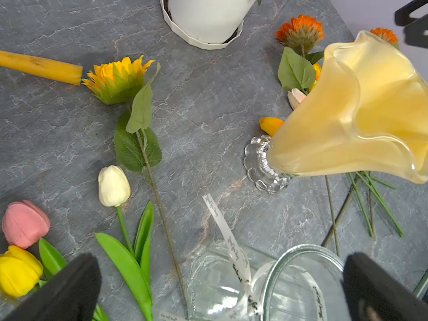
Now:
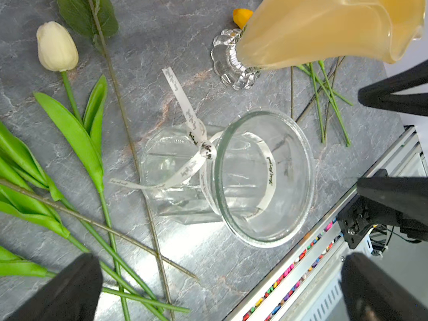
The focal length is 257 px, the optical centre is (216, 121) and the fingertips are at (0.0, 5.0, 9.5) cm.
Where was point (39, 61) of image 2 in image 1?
[99, 200]
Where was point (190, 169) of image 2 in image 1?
[238, 313]
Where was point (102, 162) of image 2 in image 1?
[151, 291]
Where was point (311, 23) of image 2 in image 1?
[334, 148]
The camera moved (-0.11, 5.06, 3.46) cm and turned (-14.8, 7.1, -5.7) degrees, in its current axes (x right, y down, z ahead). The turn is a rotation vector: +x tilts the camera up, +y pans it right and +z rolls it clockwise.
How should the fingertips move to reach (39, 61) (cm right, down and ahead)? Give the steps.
In image 1: (99, 200)
Lens distortion: small, but non-square pixels can throw off triangulation
Depth by eye ≈ 25.8 cm
Right of the camera ≈ -17.8 cm
Down from the camera ≈ -5.6 cm
From the fingertips = (right, down, depth) − fingertips = (-17.8, -5.6, 25.8) − (0.0, 5.0, 9.5) = (-17.8, -10.6, 16.3) cm
Between the fingers? no
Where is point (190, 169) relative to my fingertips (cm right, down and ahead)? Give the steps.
In image 1: (238, 313)
Lens distortion: small, but non-square pixels can throw off triangulation
Depth by eye ≈ 19.5 cm
Right of the camera ≈ -1.9 cm
Down from the camera ≈ 3.4 cm
From the fingertips = (right, down, depth) − fingertips = (-1.9, 3.4, 19.5) − (0.0, 5.0, 9.5) = (-1.9, -1.6, 10.0) cm
Between the fingers? no
